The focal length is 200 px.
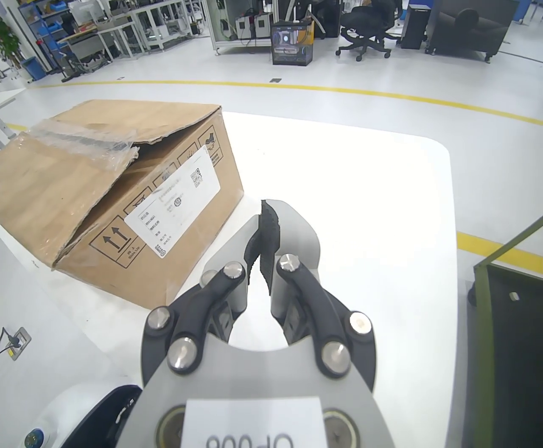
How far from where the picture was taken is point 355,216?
1.070 ft

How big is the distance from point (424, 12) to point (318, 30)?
56.16 inches

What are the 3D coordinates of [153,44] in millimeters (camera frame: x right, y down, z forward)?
(-2090, -3304, 3641)

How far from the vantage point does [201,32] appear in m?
4.149

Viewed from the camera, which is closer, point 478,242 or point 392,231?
point 392,231

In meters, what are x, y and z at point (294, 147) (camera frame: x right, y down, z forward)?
(0.067, -0.158, 0.453)

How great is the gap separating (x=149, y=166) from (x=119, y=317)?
0.224m

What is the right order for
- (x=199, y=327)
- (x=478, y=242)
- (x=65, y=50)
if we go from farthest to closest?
(x=65, y=50) > (x=478, y=242) > (x=199, y=327)

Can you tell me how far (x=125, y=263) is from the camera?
20.1 centimetres

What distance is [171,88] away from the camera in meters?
2.432

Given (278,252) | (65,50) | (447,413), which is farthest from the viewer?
(65,50)

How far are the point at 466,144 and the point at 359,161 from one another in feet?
5.143

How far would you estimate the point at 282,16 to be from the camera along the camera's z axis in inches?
94.89

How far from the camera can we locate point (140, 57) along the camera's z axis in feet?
11.910

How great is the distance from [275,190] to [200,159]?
16.4cm

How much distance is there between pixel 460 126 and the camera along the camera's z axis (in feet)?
4.668

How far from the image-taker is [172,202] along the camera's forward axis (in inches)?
9.25

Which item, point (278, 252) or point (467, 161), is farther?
point (467, 161)

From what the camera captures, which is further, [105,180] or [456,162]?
[456,162]

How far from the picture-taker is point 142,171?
0.200m

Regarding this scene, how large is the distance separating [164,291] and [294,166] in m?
0.317

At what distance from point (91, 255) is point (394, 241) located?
1.184 feet

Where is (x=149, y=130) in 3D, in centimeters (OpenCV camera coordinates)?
(-12.4, -9.5, 21.7)
